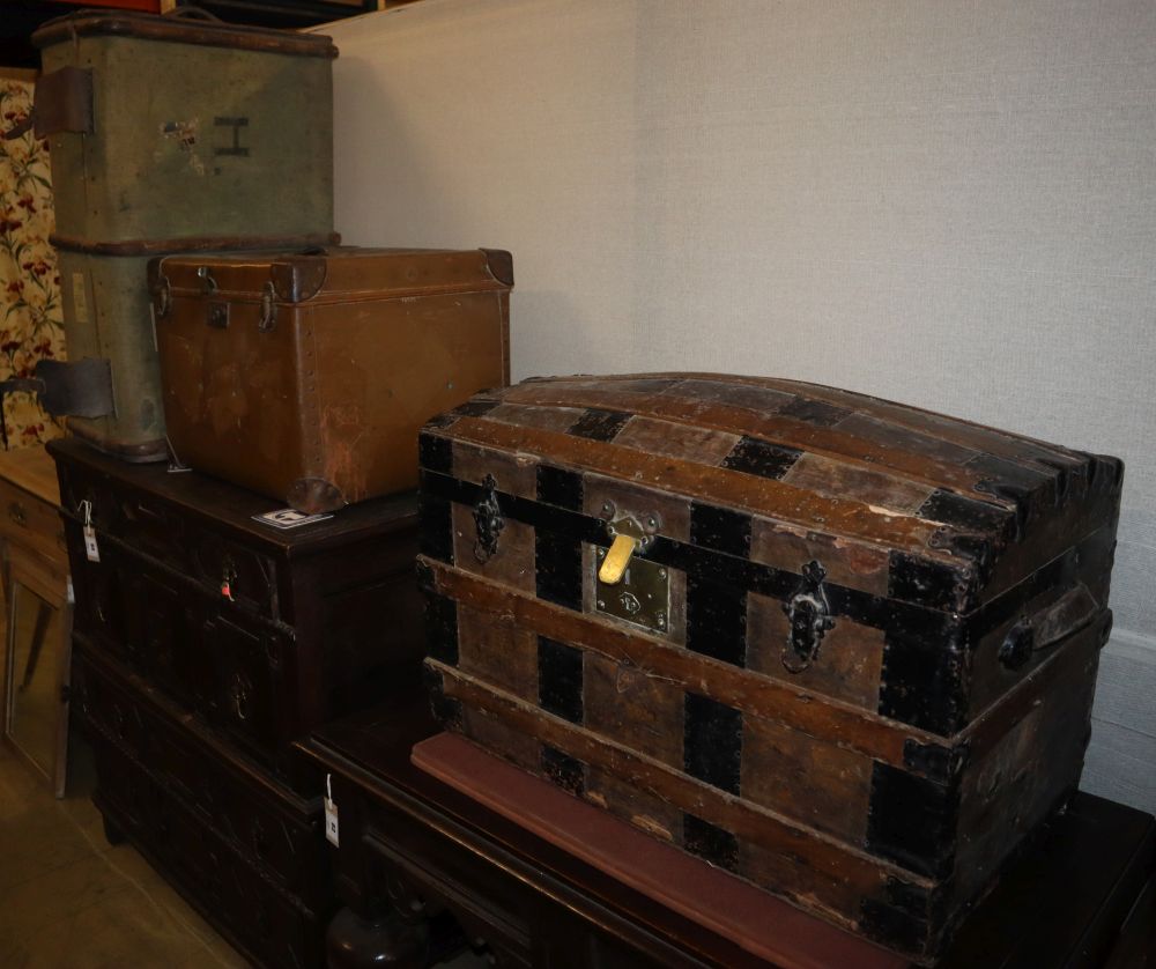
What's the span of the domed top steamer trunk at column 772, row 628 along its longest direction?
A: 0.8 m
B: 1.6 m
A
How broad is the green painted metal trunk at column 171, row 175?
A: 2.4 m
B: 1.1 m
C: 0.5 m
D: 0.2 m
C
How far back from the lens is the drawer front at column 208, row 785?
A: 1.5 m
B: 2.4 m
B
